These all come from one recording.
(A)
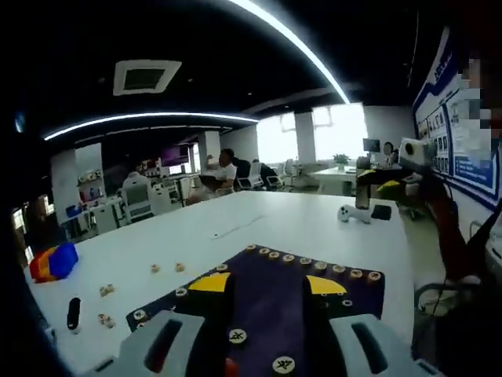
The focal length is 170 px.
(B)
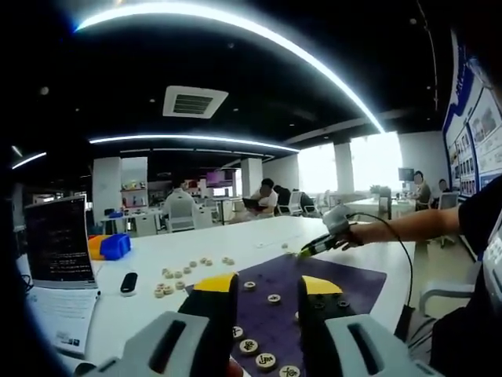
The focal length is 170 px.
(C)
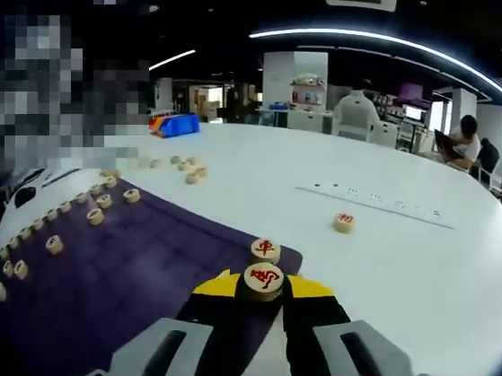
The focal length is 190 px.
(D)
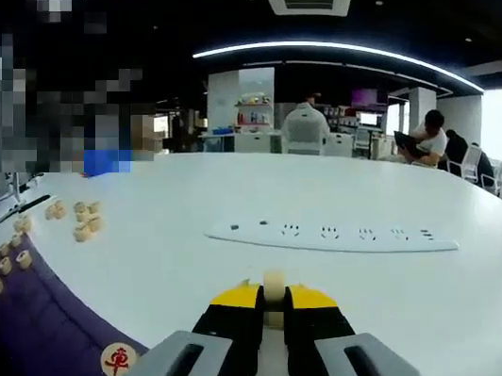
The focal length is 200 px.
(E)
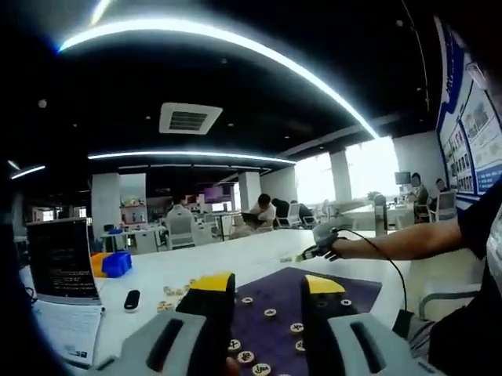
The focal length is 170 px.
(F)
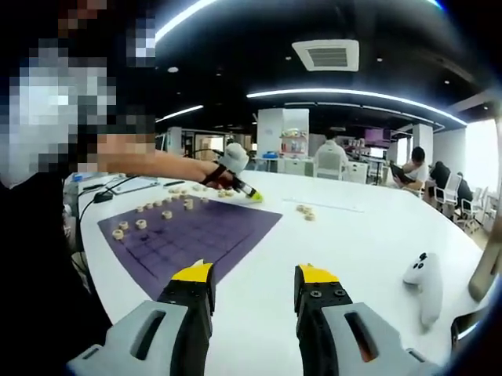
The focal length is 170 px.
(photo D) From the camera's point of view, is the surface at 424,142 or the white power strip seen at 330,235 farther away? The surface at 424,142 lies farther out.
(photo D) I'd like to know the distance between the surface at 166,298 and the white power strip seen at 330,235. 0.17 m
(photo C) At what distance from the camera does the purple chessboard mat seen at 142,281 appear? Close to 0.13 m.
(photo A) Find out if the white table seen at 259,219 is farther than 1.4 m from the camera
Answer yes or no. no
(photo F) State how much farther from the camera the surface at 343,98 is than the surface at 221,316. The surface at 343,98 is farther by 3.56 m.
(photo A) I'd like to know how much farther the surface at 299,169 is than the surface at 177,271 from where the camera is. Just about 4.57 m.
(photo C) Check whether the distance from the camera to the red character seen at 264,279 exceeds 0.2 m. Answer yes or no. no
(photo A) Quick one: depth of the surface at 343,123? Its depth is about 4.00 m.
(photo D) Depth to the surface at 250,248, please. Approximately 0.19 m.
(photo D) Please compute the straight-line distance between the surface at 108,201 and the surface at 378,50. Close to 4.32 m.
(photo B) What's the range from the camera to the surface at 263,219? Roughly 1.39 m from the viewpoint.
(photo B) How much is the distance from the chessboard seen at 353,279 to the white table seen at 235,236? Roughly 0.67 m.
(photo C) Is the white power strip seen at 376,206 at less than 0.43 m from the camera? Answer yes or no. yes
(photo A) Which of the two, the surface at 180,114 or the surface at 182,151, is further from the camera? The surface at 180,114 is more distant.
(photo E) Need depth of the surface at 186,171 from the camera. About 5.59 m.
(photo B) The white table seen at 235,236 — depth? Roughly 0.90 m from the viewpoint.
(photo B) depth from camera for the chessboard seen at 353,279 0.35 m from the camera.
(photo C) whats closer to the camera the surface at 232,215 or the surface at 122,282 The closer one is the surface at 122,282.
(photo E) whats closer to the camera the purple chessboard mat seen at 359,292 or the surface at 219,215 The closer one is the purple chessboard mat seen at 359,292.
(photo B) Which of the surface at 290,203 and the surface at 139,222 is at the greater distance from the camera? That would be the surface at 290,203.
